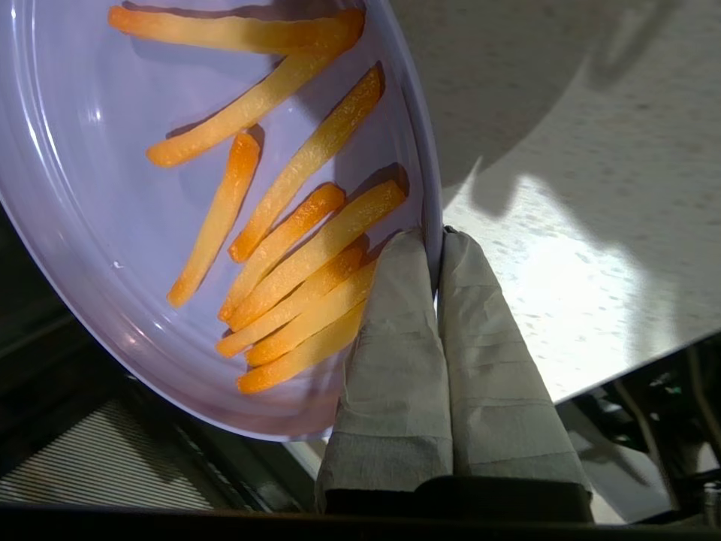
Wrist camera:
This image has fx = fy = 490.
**How far does the plate seen at column 66, row 149 lie from the point of view of this shot? [millimeters]**
193

**Can you tell me whether pixel column 399, row 218 or pixel column 241, row 349 is closer to the camera?**
pixel column 399, row 218

**Depth-wise, pixel column 203, row 387 or pixel column 312, row 99: which comes first?**
pixel column 312, row 99

**Now determine: pixel column 70, row 129 or pixel column 337, row 128, which is farther from the camera?**
pixel column 70, row 129

**distance from camera to pixel column 300, row 62? [millimeters]**
143

**Can you measure the plate seen at column 66, row 149 to pixel column 337, row 128? [millimeters]**
118

